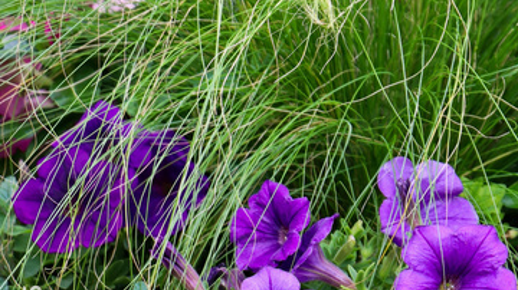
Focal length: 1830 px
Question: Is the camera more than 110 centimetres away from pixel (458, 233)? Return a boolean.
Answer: False

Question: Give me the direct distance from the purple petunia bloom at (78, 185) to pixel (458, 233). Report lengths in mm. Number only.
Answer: 155

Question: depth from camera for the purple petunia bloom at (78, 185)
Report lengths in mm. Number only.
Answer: 722

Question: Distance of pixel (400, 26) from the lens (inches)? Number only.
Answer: 31.0

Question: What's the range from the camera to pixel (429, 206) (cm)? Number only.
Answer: 70.0

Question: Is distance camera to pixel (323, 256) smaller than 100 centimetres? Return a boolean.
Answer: True

